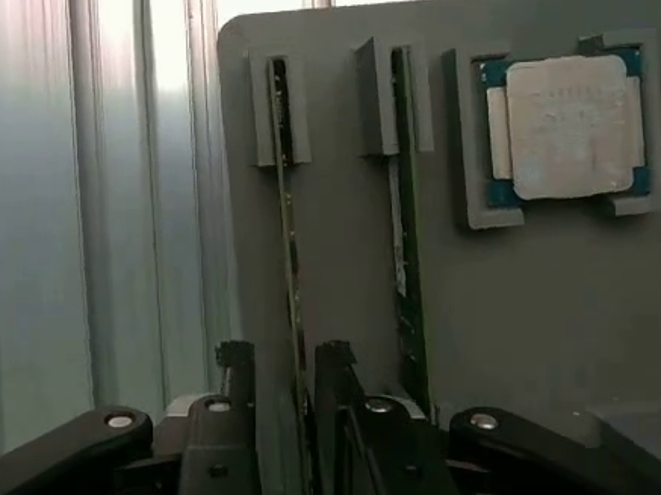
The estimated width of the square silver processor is 41 mm.
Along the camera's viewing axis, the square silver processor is 184 mm out.
